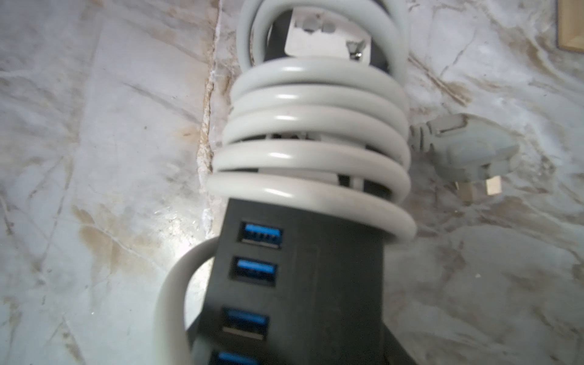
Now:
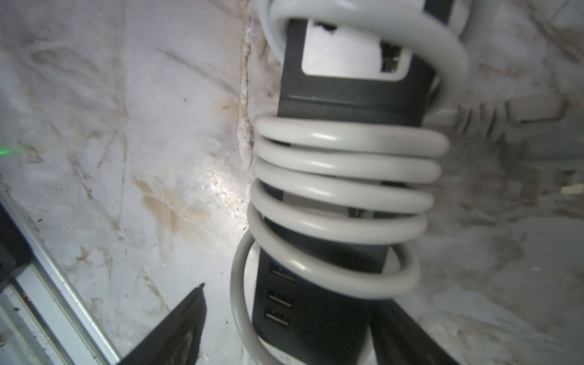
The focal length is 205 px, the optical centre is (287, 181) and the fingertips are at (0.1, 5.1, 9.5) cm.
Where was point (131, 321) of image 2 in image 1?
out of view
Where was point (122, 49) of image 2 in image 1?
[85, 81]
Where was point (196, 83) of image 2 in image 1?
[159, 113]
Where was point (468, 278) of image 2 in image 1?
[424, 292]
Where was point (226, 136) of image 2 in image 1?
[185, 161]
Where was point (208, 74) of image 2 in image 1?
[172, 105]
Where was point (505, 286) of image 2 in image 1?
[457, 296]
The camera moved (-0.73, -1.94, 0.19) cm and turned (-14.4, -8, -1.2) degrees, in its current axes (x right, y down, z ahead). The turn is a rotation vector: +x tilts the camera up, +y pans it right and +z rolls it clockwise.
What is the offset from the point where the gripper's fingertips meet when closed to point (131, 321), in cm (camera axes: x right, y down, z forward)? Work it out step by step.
In image 1: out of view, so can't triangulate
Estimated depth ≈ 15.3 cm
Right of the camera ≈ -11.7 cm
Down from the camera ≈ 9.8 cm
Offset = (right, down, depth) - fingertips = (-11.7, 9.8, 15.3) - (0.1, 5.1, 9.5) = (-11.8, 4.7, 5.8) cm
Would closing now pinch that exact spot? no
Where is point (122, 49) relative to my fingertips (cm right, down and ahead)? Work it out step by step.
In image 1: (85, 81)
Lens distortion: small
With the camera's turn undone = (85, 81) rotated by (14.4, 8, 1.2) degrees = (111, 21)
Disparity in y = 21 - 49 = -28 px
Pixels from centre = 21 - 181 = -160 px
Depth = (focal length · move down - pixels from centre · move ahead) / disparity = (205 · (-1.94) - (-160) · 0.19) / (-28) = (-397.7 - (-30.4)) / (-28) = -367.3 / (-28) = 13.1 cm
Right of the camera ≈ -10.6 cm
Down from the camera ≈ -7.9 cm
Offset = (right, down, depth) - fingertips = (-10.6, -7.9, 13.1) - (0.1, 5.1, 9.5) = (-10.7, -13.0, 3.6) cm
Would closing now pinch that exact spot? no
